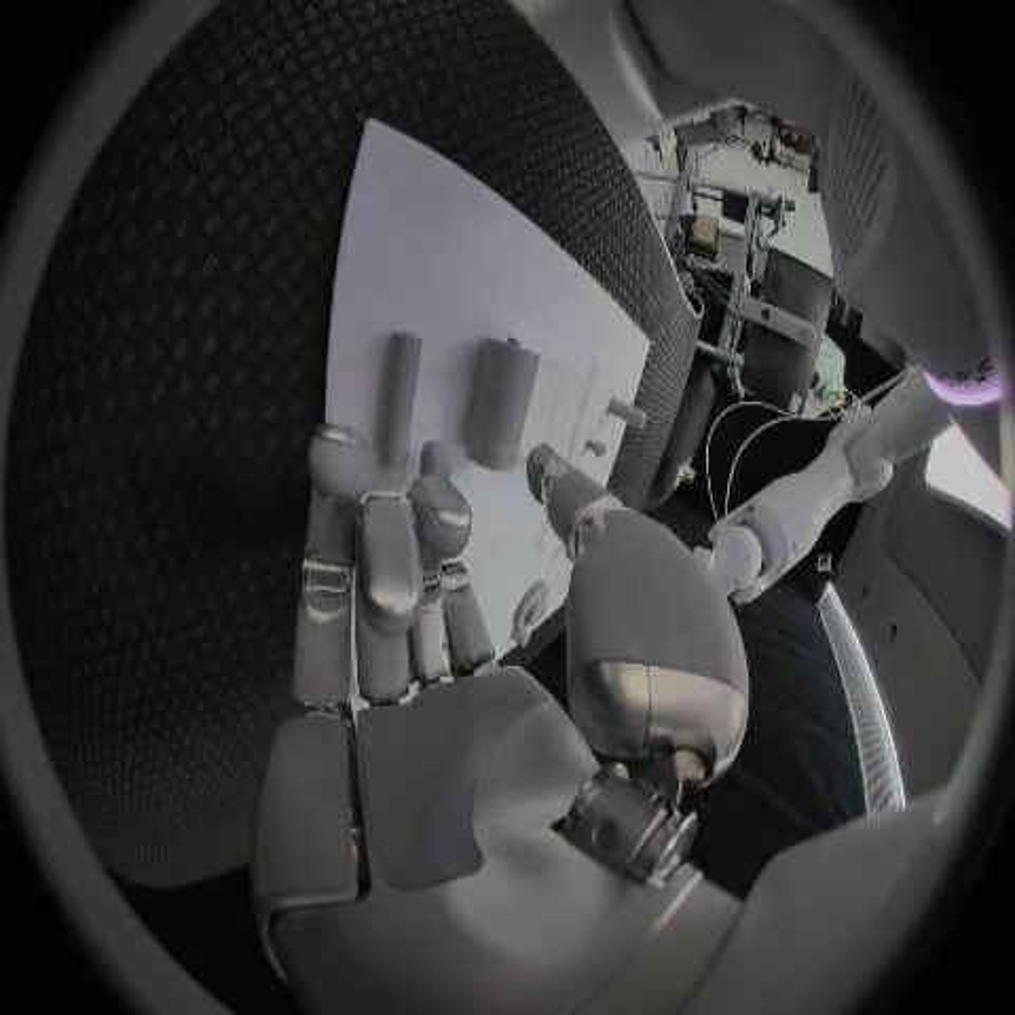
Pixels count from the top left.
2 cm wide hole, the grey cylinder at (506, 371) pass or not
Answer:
no
